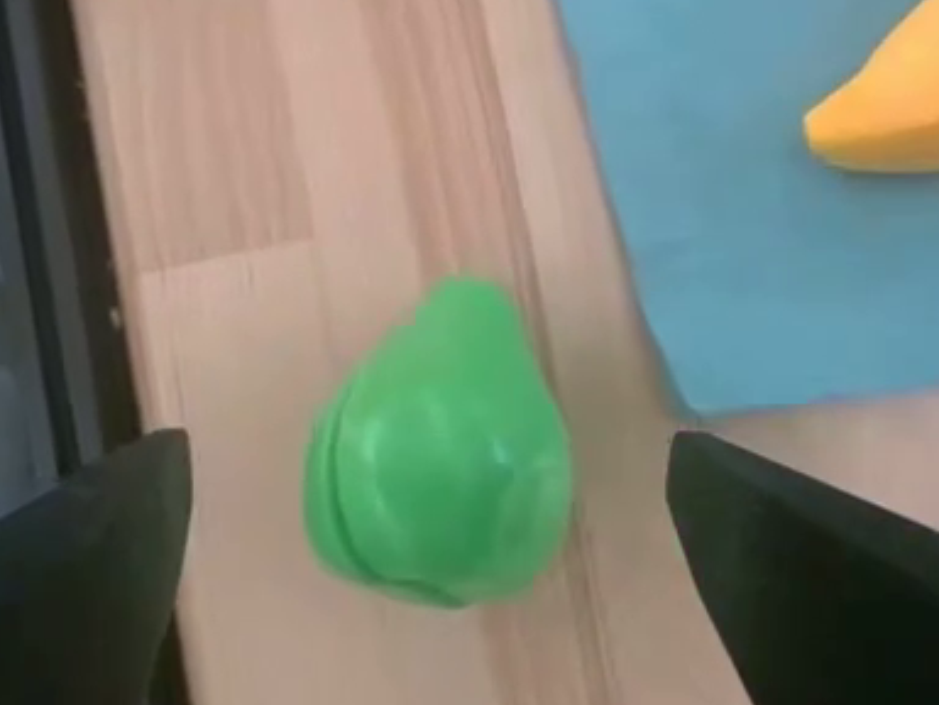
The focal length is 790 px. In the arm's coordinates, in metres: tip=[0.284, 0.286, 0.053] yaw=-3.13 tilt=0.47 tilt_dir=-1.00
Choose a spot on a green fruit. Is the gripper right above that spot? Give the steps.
Green fruit: pixel (438, 446)
Spot straight below the gripper: (471, 450)
Offset right in the picture ~ -0.005 m
Offset up in the picture ~ 0.001 m
Picture right, in the arm's axes = (cos(yaw), sin(yaw)) = (cos(-3.13), sin(-3.13)) = (-1.000, -0.012)
Picture up, in the arm's axes = (-sin(yaw), cos(yaw)) = (0.012, -1.000)
Move = offset right * picture right + offset up * picture up = -0.005 * (-1.000, -0.012) + 0.001 * (0.012, -1.000) = (0.005, -0.001) m
New position = tip + move = (0.284, 0.286) + (0.005, -0.001) = (0.289, 0.285) m
Length of the move = sqrt(0.005**2 + (-0.001)**2) = 0.005 m
Lined up (within 0.02 m)? 0.005 < 0.02, so yes
